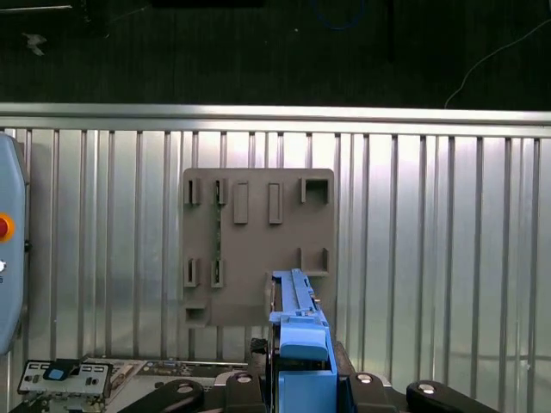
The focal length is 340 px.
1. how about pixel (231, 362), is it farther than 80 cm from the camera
No.
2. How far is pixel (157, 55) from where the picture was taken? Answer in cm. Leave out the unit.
130
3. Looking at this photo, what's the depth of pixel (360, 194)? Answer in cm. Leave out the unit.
48
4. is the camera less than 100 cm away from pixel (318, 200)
Yes.
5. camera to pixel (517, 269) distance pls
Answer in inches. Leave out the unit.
19
